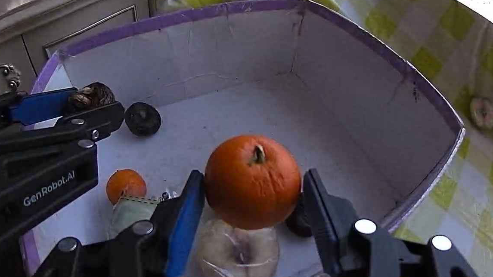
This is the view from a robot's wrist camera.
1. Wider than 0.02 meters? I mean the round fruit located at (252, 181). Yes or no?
Yes
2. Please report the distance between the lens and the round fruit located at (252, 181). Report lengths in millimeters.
It's 97 millimeters away.
